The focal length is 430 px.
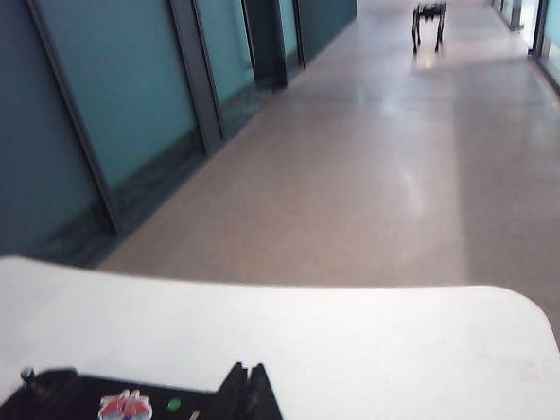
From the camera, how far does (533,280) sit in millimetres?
1392

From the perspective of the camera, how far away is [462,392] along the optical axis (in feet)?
1.12

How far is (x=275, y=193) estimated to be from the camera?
2.18 m

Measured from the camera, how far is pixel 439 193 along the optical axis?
76.36 inches

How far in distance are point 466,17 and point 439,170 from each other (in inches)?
136.71

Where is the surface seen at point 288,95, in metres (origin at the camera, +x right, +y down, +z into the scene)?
(0.076, -0.967, 3.633)

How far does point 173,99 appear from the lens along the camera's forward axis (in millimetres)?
2300

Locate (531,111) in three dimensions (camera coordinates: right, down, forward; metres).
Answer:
(1.525, -0.600, 2.594)

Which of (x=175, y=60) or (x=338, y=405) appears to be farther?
(x=175, y=60)

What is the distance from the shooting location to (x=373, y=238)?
5.634ft

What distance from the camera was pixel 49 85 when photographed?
5.327 ft

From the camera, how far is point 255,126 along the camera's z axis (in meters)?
3.13

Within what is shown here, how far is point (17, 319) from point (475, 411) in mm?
502

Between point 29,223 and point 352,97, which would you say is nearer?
point 29,223

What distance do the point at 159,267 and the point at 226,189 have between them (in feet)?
2.21

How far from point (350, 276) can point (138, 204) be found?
1.15 metres

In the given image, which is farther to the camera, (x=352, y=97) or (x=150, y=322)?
(x=352, y=97)

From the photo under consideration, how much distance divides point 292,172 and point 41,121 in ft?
3.98

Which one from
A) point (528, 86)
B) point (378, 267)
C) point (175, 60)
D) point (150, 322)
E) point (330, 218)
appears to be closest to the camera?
point (150, 322)

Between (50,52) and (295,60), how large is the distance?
2.67 meters

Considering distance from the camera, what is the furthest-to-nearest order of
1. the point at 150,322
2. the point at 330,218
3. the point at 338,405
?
the point at 330,218 → the point at 150,322 → the point at 338,405

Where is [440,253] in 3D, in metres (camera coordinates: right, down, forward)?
(0.593, 0.163, 1.578)

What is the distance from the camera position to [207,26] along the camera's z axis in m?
2.57
